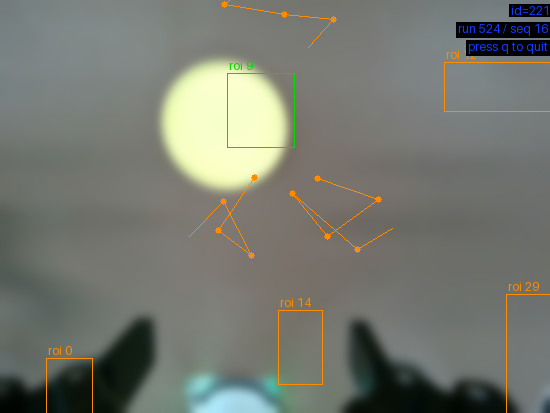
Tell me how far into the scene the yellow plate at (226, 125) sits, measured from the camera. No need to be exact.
About 50 cm

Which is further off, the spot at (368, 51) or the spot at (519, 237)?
The spot at (519, 237)

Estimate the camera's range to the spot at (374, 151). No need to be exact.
About 52 cm

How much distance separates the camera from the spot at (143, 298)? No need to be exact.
About 61 cm

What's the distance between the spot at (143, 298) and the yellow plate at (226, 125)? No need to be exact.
About 36 cm

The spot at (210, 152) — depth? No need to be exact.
About 52 cm

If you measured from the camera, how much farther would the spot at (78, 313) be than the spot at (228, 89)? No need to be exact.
About 14 cm

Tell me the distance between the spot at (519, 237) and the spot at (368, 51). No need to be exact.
About 41 cm

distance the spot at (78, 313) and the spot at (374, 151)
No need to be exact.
About 61 cm

